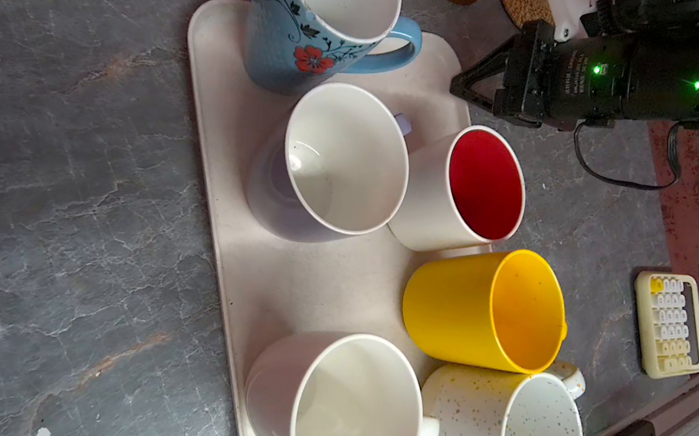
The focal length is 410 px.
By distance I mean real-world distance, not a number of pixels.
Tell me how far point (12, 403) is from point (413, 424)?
223 millimetres

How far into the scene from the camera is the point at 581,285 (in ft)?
1.694

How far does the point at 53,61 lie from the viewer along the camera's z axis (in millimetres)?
248

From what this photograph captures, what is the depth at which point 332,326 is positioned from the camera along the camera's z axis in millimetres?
323

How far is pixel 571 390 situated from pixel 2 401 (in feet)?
1.253

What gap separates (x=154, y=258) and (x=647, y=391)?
2.037 feet

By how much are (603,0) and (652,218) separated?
16.29 inches

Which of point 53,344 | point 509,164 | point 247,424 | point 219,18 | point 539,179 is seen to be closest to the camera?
point 53,344

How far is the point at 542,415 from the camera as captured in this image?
337 mm

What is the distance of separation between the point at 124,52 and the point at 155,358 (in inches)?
7.52

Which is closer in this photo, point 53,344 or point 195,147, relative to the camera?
point 53,344

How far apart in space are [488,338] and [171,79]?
0.893 feet

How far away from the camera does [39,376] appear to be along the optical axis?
8.61 inches

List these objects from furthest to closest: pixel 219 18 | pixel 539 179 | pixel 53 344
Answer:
1. pixel 539 179
2. pixel 219 18
3. pixel 53 344

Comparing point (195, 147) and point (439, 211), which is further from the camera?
point (439, 211)

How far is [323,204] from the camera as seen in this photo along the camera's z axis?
1.077 ft

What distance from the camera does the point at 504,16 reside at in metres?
0.510

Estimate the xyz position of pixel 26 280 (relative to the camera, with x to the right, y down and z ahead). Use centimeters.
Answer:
(-18.6, 3.4, 22.3)

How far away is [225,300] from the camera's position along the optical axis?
278 mm

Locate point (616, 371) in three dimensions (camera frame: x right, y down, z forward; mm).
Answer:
(324, 178, 530)

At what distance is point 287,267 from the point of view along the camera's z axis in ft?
1.014

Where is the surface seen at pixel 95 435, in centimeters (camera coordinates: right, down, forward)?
(-15.1, 12.1, 22.9)
